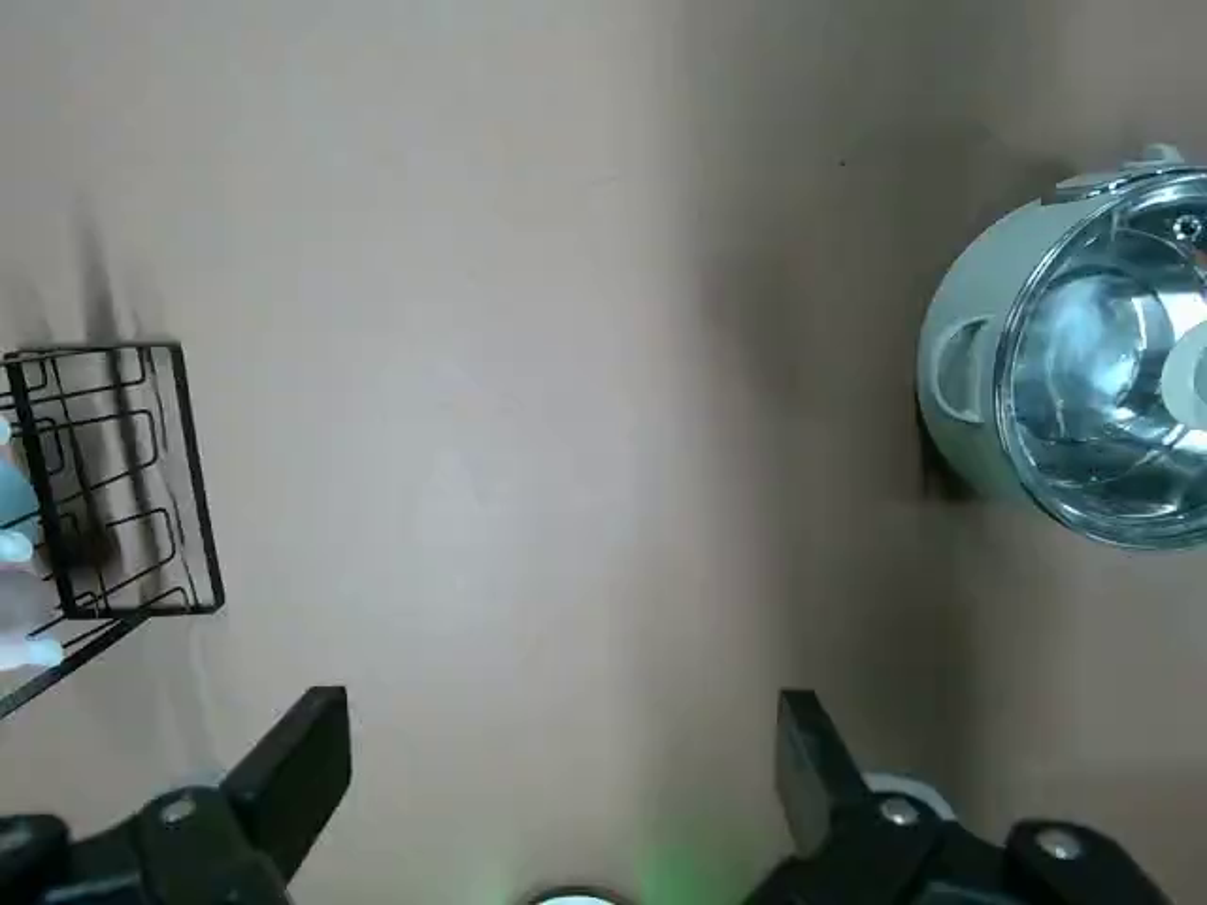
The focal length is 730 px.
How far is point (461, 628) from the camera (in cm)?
63.7
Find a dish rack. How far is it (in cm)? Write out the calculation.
Position in the image: (99, 413)
Opposite edges: (112, 345), (112, 645)
Span in the image = 645 - 345 = 300 px
Physical span ≈ 24.3 cm
Distance from the camera = focal length × physical span / span in the image = 730 × 24.3 / 300 = 59.1 cm
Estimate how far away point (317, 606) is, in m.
0.631
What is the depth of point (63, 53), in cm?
53.6
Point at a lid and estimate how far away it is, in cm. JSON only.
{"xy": [1100, 368], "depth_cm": 55.4}
